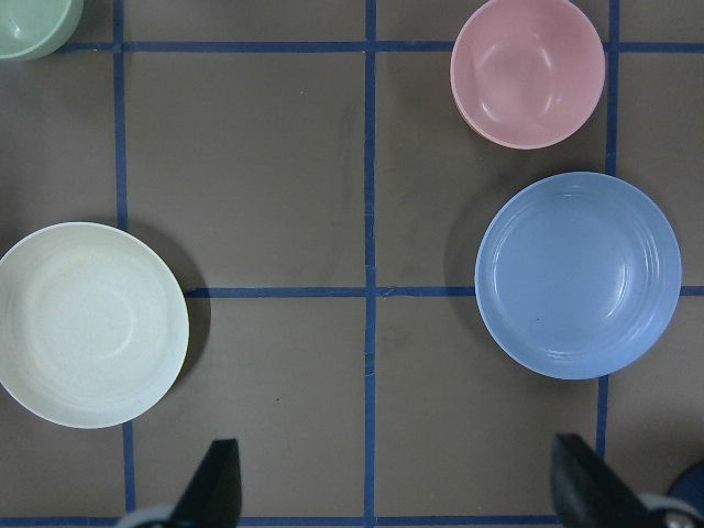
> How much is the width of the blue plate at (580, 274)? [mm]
Somewhere near 197 mm.
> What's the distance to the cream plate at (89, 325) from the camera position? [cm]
50.9 cm.
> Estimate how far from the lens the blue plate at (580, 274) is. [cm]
51.1 cm, roughly.
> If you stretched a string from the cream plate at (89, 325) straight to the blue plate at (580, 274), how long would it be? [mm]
Best guess: 492 mm.
